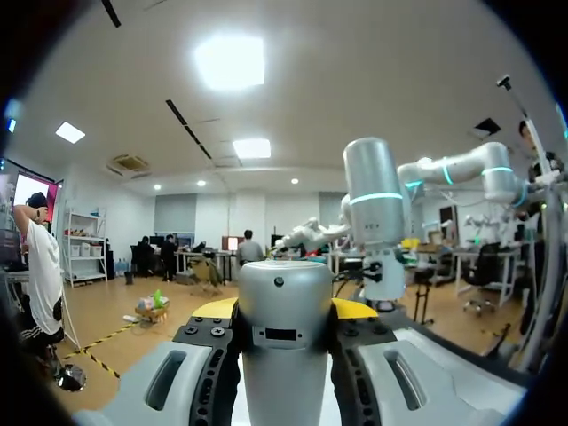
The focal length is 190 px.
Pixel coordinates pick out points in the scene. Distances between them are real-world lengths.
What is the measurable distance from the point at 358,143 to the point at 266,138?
2.759 metres

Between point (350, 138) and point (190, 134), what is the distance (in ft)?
8.194

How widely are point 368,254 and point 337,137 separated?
283.1 centimetres

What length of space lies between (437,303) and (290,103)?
11.438ft

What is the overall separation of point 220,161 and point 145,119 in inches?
71.32

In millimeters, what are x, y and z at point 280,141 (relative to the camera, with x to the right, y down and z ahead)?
(-126, -1269, 2873)

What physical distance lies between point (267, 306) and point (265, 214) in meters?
4.728

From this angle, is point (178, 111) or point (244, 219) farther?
point (244, 219)

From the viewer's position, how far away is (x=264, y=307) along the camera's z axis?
7.4 cm

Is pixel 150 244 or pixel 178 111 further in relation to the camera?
pixel 150 244

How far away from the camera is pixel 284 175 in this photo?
13.466 feet

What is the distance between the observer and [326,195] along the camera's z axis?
4.912 meters

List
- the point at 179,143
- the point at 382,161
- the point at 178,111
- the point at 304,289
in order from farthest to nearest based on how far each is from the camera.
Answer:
the point at 179,143
the point at 178,111
the point at 382,161
the point at 304,289

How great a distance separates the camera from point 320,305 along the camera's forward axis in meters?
0.077

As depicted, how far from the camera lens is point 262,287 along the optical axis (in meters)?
0.076

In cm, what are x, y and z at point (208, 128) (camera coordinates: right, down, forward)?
(-115.8, -131.5, 230.0)

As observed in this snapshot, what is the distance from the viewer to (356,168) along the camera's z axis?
0.982 feet

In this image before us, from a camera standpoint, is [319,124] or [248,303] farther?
[319,124]

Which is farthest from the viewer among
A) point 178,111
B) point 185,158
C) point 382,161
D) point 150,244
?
point 150,244

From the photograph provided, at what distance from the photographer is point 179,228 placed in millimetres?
4615

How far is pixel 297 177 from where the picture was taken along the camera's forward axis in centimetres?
428.4

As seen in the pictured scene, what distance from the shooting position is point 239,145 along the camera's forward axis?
2.860 meters

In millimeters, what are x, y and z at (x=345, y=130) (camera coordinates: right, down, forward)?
(844, -1328, 2474)
